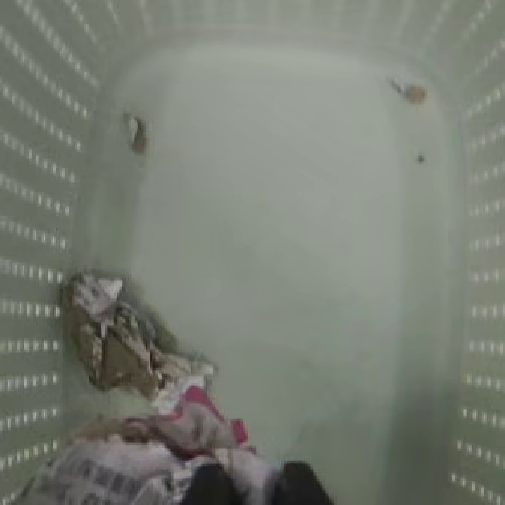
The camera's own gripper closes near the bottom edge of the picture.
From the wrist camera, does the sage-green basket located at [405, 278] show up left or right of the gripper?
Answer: Right for the sage-green basket located at [405, 278].
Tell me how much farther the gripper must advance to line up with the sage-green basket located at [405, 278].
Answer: Estimated 13.0 centimeters.
